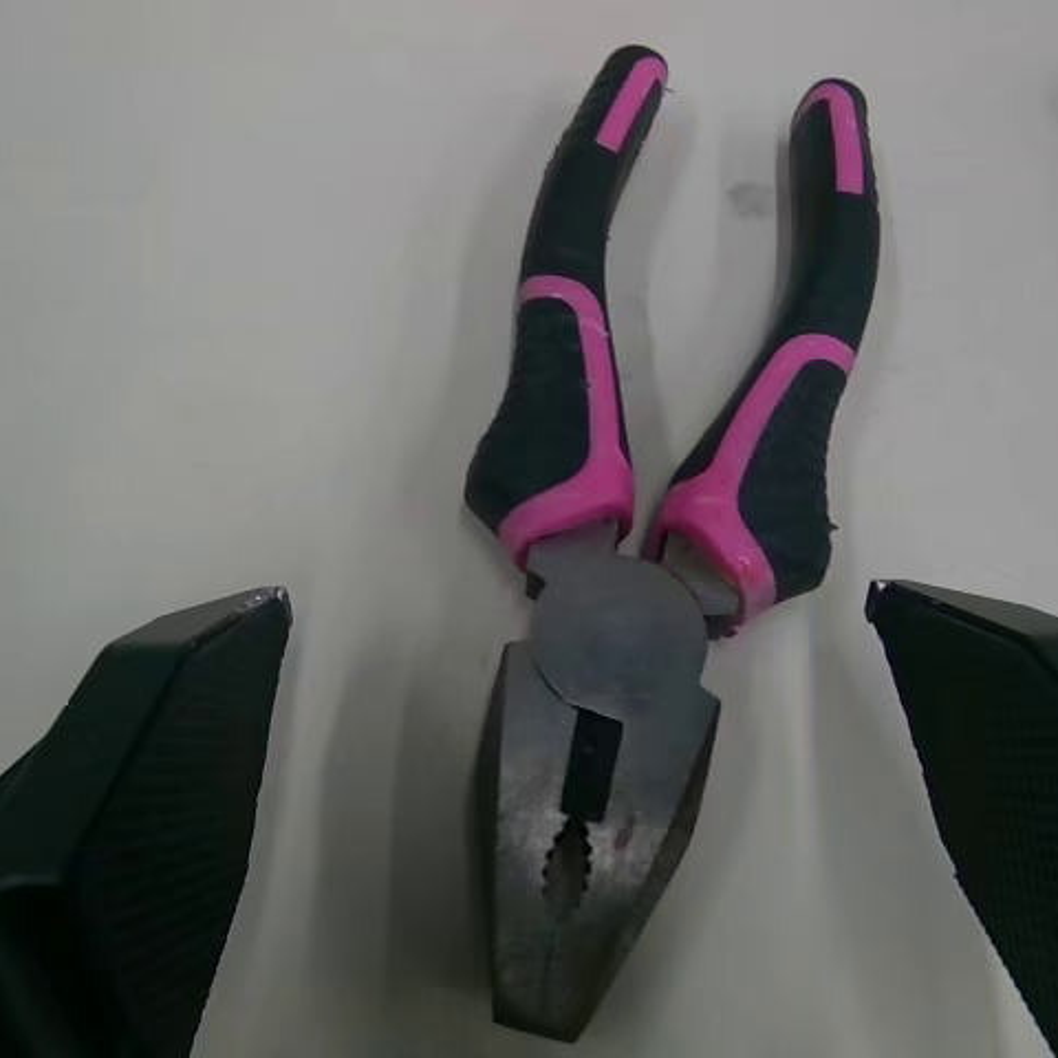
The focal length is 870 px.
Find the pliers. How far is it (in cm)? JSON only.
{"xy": [602, 721], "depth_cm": 9.5}
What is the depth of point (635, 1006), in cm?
9.6
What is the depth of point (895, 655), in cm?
9.7
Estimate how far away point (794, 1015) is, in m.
0.095
